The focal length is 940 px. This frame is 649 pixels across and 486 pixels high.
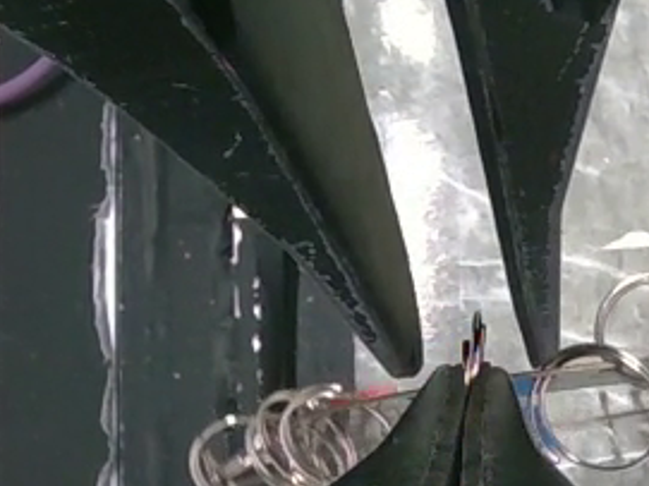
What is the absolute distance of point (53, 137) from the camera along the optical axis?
0.43 meters

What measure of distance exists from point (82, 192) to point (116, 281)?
42 mm

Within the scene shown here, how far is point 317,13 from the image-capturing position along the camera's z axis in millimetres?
139

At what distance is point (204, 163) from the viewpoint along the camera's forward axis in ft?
0.39

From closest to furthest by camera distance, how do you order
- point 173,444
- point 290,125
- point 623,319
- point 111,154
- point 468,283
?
point 290,125 < point 623,319 < point 468,283 < point 173,444 < point 111,154

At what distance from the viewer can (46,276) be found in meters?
0.42

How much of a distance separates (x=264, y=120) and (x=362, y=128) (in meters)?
0.04

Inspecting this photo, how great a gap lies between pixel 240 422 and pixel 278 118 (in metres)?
0.28

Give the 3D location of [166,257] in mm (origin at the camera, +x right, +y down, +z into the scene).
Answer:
(-64, 6, 409)

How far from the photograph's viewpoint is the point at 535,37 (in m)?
0.10

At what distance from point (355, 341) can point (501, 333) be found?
5.9 cm

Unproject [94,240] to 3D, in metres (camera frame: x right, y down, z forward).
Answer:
(-0.094, -0.001, 0.419)

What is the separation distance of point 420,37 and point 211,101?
0.30 m

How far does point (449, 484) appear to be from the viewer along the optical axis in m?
0.10

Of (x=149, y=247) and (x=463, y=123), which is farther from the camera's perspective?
(x=149, y=247)

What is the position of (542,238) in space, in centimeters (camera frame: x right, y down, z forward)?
(3.0, -0.1, 12.7)

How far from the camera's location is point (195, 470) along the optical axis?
38.1cm

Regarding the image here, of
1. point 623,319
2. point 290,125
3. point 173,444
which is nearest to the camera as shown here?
point 290,125

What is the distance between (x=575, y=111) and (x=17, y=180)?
14.35 inches

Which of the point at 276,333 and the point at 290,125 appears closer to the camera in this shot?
the point at 290,125

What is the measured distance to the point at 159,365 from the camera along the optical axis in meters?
0.40

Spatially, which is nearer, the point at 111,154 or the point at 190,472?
the point at 190,472

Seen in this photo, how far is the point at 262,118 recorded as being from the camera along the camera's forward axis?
11.2 centimetres
